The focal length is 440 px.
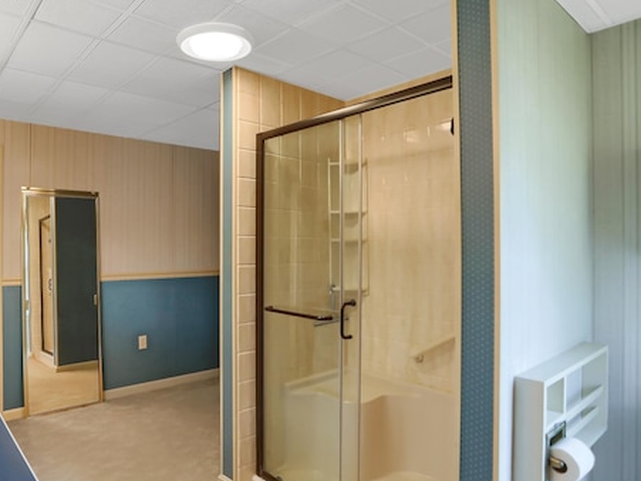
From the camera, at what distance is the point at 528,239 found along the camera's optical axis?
1579 mm

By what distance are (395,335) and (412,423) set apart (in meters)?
0.53

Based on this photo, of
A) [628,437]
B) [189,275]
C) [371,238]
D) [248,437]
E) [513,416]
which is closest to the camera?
[513,416]

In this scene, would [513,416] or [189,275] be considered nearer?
[513,416]

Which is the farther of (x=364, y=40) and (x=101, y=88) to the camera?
(x=101, y=88)

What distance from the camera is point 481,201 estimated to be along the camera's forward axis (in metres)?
1.46

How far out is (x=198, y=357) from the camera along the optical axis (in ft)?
14.4

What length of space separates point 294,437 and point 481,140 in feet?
5.72

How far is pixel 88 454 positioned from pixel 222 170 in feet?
6.68

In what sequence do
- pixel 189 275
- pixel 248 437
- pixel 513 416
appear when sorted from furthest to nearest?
pixel 189 275 > pixel 248 437 > pixel 513 416

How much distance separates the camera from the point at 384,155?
2.93 metres

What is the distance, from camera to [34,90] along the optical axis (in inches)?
102

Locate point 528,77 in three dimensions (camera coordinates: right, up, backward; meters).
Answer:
(0.68, 0.54, -1.61)

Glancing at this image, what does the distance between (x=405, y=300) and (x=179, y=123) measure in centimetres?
216

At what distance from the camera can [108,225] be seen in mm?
3759

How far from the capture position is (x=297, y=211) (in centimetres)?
242

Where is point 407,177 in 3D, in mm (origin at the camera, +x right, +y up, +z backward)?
(520, 386, -2850)

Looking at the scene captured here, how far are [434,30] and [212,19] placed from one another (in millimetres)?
989

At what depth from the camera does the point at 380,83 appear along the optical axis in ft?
9.02

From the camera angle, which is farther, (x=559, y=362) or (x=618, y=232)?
(x=618, y=232)

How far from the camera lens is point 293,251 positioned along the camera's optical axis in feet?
7.93

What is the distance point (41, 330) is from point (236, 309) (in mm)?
2073

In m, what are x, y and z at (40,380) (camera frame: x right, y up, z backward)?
(-2.26, -1.13, -3.30)
